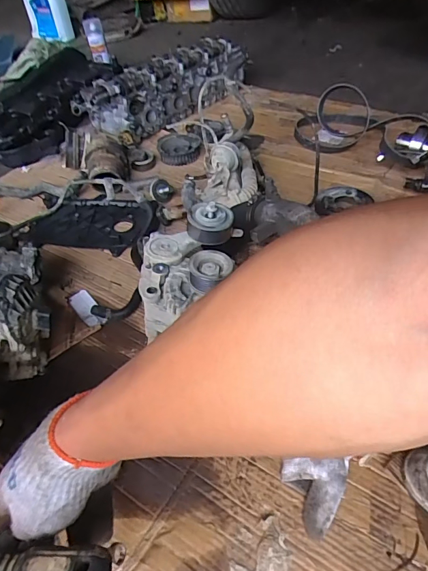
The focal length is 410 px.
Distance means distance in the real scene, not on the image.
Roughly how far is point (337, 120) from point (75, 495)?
3.684 ft

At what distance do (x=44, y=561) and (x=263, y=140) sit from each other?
102.5 cm

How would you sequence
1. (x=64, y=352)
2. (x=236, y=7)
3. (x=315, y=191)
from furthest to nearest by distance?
(x=236, y=7)
(x=315, y=191)
(x=64, y=352)

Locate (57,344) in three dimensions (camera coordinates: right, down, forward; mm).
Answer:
(-245, 92, 638)

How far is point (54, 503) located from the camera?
0.276m

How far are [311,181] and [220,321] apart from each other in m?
0.846

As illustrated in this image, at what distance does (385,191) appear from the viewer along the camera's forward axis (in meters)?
0.901

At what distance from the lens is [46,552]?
0.891ft

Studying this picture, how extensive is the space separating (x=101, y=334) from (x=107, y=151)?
435 millimetres

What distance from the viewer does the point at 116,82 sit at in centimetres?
97.8

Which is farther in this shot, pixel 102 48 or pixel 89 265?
pixel 102 48

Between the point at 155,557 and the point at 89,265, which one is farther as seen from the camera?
the point at 89,265

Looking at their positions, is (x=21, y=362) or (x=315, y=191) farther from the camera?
(x=315, y=191)

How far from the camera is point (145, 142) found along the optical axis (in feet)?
3.498

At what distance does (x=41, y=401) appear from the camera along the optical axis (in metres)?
0.580

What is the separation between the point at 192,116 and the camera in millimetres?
1169

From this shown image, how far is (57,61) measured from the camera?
44.26 inches

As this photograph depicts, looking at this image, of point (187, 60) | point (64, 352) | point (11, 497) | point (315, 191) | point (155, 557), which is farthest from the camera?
point (187, 60)

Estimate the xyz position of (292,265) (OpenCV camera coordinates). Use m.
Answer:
(0.029, -0.007, 0.149)

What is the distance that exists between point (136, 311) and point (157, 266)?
0.133 m

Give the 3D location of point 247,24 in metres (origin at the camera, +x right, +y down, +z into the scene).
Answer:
(0.142, -1.097, 1.711)

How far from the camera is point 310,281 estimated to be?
144 millimetres

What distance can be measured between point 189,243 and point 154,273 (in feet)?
0.261
